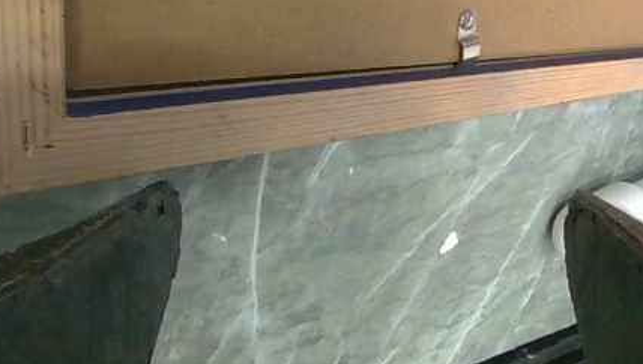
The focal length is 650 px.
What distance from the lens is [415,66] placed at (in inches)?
7.47

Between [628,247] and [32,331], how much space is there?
0.294 ft

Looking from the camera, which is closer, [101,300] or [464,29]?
[101,300]

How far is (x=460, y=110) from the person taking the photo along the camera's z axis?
196mm

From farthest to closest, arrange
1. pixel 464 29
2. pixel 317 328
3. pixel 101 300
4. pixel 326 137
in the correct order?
pixel 317 328 > pixel 464 29 > pixel 326 137 > pixel 101 300

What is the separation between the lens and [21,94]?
0.406ft

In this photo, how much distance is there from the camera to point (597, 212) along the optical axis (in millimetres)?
118

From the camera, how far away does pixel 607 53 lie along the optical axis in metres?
0.245

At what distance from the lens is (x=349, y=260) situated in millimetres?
226

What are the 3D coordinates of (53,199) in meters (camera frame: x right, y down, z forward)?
(-0.061, 0.003, 0.157)

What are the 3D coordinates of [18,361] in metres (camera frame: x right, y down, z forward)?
(-0.040, 0.023, 0.093)

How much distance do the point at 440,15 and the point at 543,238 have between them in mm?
153

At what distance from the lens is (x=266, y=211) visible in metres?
0.195

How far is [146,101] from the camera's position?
142mm

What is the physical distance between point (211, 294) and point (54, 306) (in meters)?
0.097

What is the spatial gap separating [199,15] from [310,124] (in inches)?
1.53

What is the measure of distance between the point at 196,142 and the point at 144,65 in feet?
0.066

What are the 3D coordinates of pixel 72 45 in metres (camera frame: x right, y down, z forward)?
(-0.049, -0.027, 0.134)

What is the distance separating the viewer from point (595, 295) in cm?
11.9

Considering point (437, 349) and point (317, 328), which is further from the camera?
point (437, 349)

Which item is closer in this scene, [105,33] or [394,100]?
[105,33]

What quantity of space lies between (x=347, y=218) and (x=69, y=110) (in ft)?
0.342

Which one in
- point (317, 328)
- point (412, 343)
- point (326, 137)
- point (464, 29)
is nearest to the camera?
point (326, 137)
